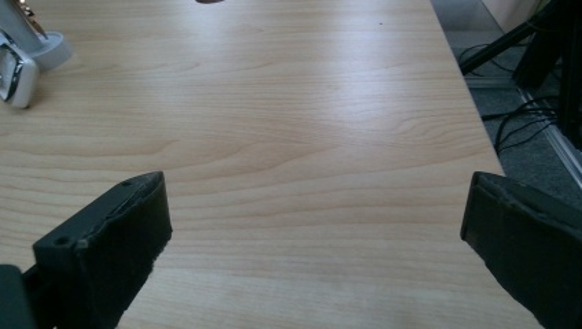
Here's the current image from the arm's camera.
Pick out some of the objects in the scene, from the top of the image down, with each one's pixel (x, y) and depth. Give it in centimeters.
1. black metal stand: [556, 28]; 103.4 cm
2. white cylindrical stand: [54, 51]; 28.0 cm
3. black cable: [538, 110]; 111.4 cm

